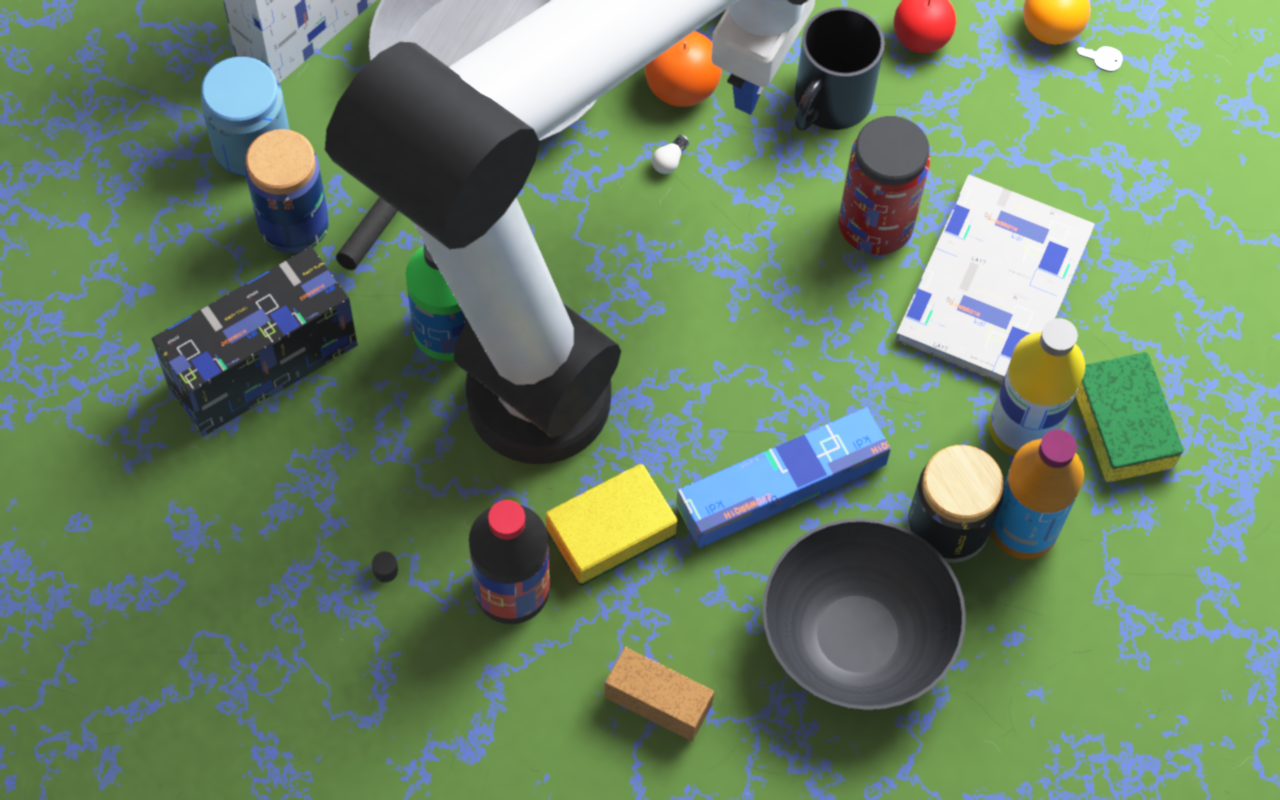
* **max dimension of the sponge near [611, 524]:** 0.3 ft
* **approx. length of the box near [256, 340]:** 0.6 ft
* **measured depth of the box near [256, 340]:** 7.2 ft
